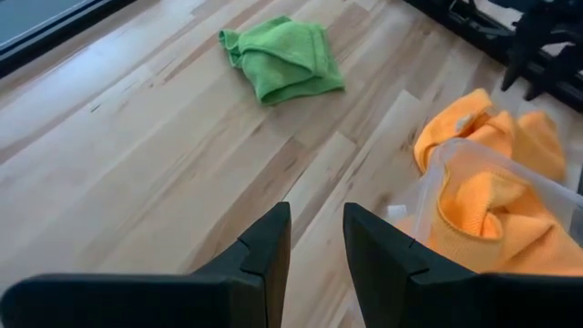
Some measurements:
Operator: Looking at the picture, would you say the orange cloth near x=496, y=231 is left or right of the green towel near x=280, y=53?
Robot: Right
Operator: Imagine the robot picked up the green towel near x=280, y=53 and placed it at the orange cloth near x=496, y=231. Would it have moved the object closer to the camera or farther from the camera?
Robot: Closer
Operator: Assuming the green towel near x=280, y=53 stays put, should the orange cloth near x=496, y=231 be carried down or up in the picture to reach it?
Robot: Up
